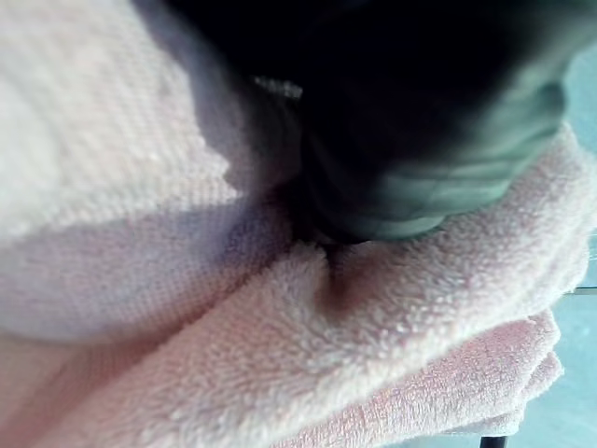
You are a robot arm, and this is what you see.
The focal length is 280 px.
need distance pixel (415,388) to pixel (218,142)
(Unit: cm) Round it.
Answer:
10 cm.
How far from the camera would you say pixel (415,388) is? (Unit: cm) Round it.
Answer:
9 cm.
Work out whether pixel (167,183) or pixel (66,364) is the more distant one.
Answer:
Pixel (66,364).
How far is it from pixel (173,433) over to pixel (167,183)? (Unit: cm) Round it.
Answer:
7 cm.
